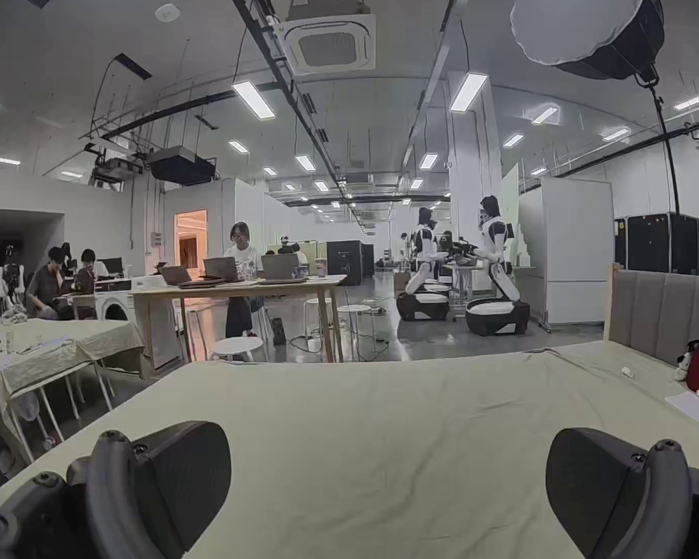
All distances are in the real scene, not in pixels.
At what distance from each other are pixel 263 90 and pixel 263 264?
3243mm

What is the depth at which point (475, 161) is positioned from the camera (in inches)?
213.81

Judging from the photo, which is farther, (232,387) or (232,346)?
(232,346)

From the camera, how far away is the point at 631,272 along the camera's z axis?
2.785 feet

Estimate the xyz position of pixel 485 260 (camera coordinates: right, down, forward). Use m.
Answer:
(1.474, -0.214, 2.935)

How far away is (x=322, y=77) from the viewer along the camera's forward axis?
548.8 cm

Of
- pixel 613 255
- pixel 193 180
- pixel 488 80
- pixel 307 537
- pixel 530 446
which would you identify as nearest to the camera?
pixel 307 537

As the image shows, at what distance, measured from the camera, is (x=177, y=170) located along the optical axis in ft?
18.987

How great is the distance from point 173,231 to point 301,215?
3.550 meters

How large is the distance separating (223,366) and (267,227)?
7.272 meters

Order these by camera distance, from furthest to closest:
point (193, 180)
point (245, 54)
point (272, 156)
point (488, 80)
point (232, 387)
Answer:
point (272, 156)
point (193, 180)
point (488, 80)
point (245, 54)
point (232, 387)

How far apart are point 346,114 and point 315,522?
25.897ft

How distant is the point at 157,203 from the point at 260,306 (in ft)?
19.011

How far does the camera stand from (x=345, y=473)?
1.622 ft

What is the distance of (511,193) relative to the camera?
3380 millimetres

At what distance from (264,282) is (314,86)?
5.806 meters

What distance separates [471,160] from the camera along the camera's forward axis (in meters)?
5.458

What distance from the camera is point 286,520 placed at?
1.213ft

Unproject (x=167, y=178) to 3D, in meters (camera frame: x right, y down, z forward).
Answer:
(-4.447, -2.432, 5.976)

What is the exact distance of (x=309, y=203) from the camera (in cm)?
810.4

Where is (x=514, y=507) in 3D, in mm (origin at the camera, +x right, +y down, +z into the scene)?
(260, 382, 328)

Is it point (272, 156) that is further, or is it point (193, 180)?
point (272, 156)

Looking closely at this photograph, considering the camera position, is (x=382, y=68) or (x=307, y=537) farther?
(x=382, y=68)
